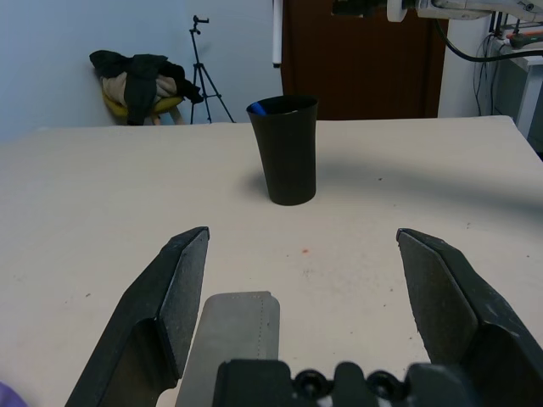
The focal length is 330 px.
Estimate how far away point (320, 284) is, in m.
0.28
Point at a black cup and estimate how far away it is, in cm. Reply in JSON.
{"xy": [283, 120], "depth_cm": 34.4}
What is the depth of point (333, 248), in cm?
31.9
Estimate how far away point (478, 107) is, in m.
1.73
